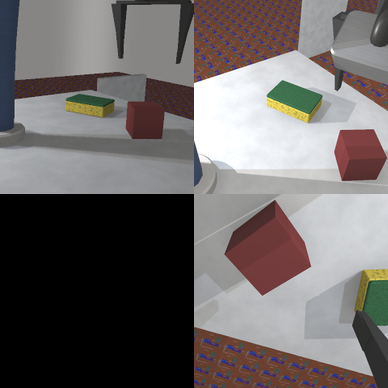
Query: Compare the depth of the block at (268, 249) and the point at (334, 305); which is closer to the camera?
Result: The block at (268, 249).
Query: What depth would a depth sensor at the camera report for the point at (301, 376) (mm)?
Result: 1741 mm.
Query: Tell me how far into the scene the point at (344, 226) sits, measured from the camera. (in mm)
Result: 269 mm.
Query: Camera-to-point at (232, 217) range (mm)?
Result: 253 mm.
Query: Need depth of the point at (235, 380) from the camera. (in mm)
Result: 1741 mm.
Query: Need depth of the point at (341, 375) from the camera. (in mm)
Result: 1753 mm.
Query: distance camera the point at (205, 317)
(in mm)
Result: 331 mm.
